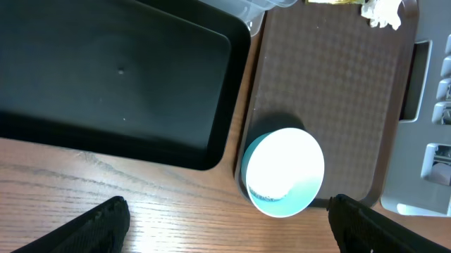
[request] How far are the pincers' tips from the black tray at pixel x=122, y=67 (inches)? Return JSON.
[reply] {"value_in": 9.1}
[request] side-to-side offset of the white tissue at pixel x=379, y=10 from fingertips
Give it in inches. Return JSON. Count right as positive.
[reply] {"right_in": 9.4}
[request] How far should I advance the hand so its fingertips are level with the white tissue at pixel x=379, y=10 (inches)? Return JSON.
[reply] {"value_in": 13.0}
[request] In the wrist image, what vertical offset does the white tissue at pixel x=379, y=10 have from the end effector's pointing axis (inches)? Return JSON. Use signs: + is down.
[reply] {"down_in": -3.2}
